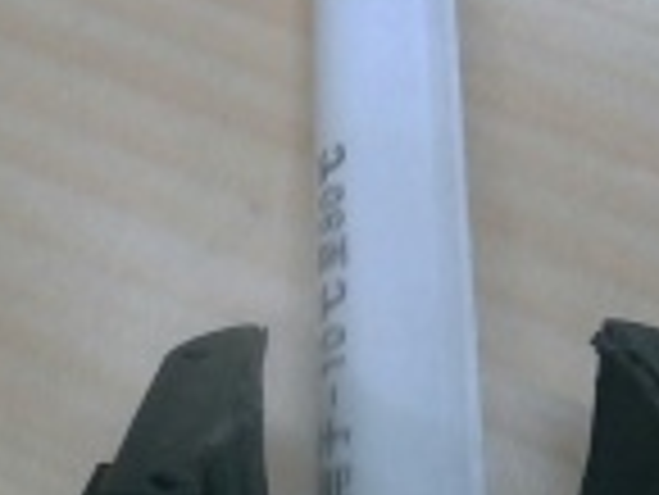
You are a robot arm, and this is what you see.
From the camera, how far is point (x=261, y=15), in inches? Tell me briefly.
5.7 inches.

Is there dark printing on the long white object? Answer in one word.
Yes

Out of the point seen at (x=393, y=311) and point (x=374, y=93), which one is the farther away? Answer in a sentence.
The farther one is point (x=374, y=93).

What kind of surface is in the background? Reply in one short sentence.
It is a light tan surface that looks like wood.

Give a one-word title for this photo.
Gripper

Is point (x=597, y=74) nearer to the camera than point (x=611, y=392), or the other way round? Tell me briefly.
Point (x=611, y=392), I think.

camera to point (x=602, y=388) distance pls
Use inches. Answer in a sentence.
Its depth is about 3.5 inches.

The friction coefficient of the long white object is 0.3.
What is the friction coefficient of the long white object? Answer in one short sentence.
Its friction coefficient is 0.3.

